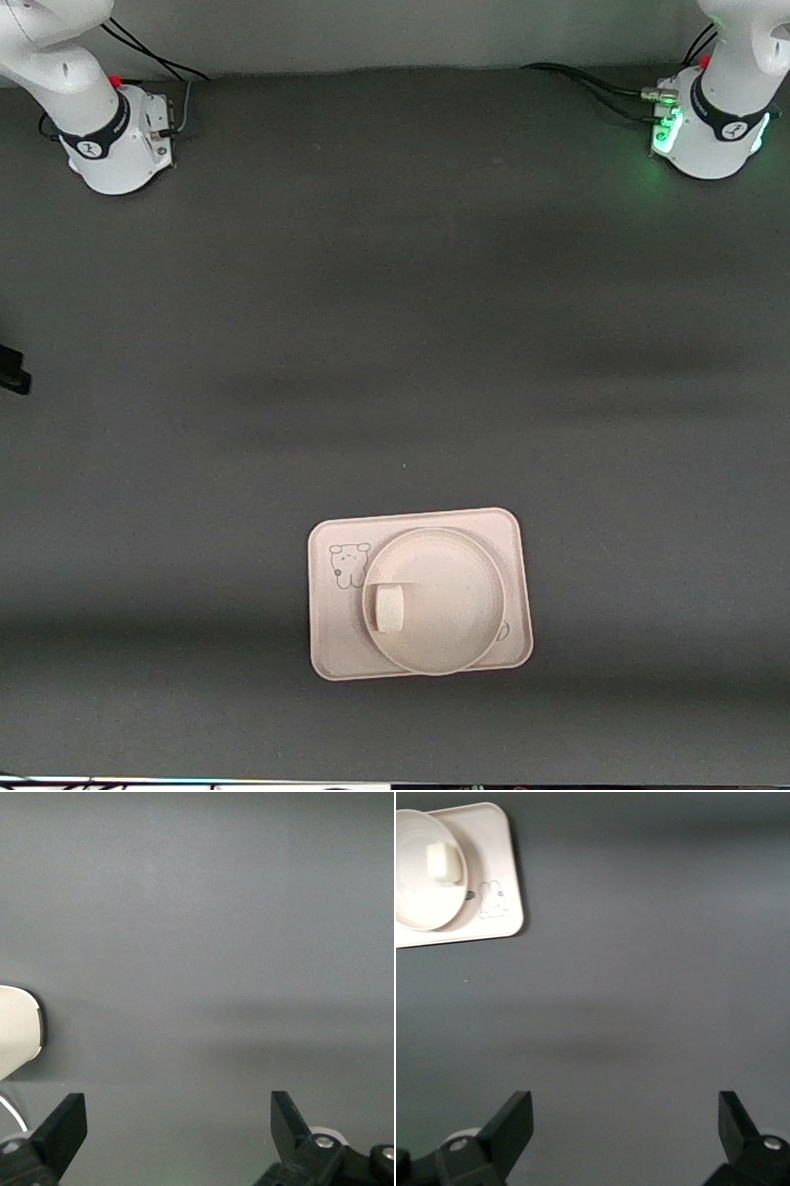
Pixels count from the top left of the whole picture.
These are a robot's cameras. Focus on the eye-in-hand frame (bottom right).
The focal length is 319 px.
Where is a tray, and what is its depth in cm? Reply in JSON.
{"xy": [499, 874], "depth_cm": 55.5}
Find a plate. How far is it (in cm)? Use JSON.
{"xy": [403, 883], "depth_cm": 58.3}
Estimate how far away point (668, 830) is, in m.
0.507
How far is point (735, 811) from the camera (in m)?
0.489
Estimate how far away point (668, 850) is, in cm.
51.4
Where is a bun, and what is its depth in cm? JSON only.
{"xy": [443, 860], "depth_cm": 54.1}
